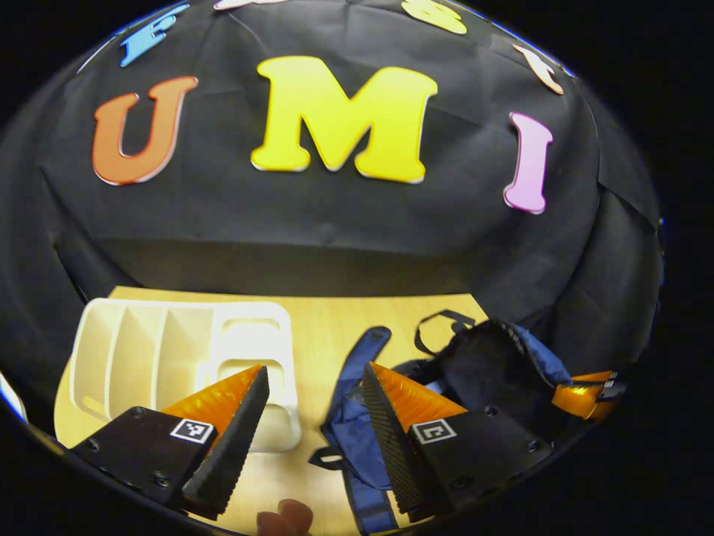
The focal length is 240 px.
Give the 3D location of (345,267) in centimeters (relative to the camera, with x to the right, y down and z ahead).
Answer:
(-2.6, -0.1, 54.3)

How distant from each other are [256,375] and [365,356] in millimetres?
354

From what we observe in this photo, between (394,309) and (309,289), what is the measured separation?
0.228m

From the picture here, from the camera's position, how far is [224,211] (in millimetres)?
397

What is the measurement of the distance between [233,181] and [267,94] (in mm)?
202

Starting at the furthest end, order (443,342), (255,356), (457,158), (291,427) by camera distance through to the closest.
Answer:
(443,342)
(457,158)
(255,356)
(291,427)

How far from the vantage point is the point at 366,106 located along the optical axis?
332mm

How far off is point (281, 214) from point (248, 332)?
0.270 meters

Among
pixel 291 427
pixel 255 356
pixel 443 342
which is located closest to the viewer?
pixel 291 427

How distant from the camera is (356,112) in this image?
33.8cm

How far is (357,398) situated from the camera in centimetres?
33.0

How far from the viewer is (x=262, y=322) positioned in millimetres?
276

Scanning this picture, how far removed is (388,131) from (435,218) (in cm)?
23.1

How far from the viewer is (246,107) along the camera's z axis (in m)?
0.293

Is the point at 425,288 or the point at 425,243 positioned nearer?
the point at 425,243

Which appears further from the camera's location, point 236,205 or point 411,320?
point 411,320

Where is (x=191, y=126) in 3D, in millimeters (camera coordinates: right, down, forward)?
(-292, -308, 279)

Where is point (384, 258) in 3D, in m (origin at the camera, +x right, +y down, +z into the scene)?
(0.063, -0.024, 0.544)

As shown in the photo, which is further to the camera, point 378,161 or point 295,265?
point 295,265

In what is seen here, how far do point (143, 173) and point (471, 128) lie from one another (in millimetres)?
698

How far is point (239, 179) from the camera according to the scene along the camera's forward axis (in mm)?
371

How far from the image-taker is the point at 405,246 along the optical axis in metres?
0.532

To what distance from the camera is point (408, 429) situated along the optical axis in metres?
0.073
